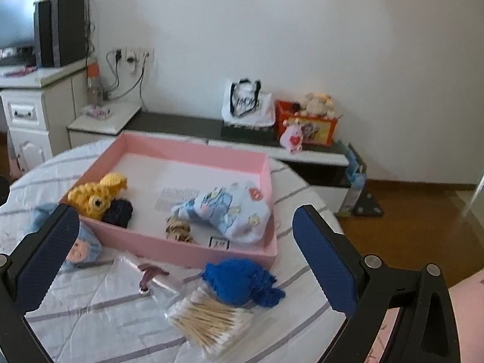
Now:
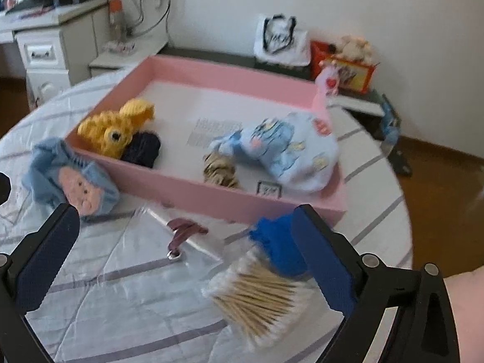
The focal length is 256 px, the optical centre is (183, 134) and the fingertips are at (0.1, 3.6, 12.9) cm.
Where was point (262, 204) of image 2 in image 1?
[211, 254]
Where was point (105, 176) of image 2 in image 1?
[90, 233]
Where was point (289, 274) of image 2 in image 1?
[231, 303]
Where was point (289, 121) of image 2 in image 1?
[230, 190]
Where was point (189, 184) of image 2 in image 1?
[155, 240]
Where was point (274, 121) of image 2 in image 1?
[219, 191]
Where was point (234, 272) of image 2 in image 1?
[188, 301]
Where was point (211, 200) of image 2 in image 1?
[172, 251]
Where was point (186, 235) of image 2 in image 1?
[152, 275]
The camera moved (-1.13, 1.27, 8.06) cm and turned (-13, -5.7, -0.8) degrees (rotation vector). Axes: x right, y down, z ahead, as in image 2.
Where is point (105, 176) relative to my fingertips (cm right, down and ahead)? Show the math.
Match in image 1: (90, 233)
Lens distortion: too large to triangulate
Depth by eye ≈ 22.7 cm
Right of the camera ≈ -7.2 cm
Down from the camera ≈ 3.9 cm
Offset = (right, down, depth) - fingertips = (-7.2, 3.9, 22.7) - (0.1, 3.6, 12.9) = (-7.3, 0.3, 9.8) cm
Between the fingers? no
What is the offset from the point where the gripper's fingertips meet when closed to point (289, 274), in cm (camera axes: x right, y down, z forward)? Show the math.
Match in image 1: (231, 303)
Lens distortion: too large to triangulate
Depth by eye ≈ 15.9 cm
Right of the camera ≈ 8.0 cm
Down from the camera ≈ 10.5 cm
Offset = (right, down, depth) - fingertips = (8.0, 10.5, 15.9) - (0.1, 3.6, 12.9) = (7.9, 6.9, 3.0) cm
Between the fingers? no
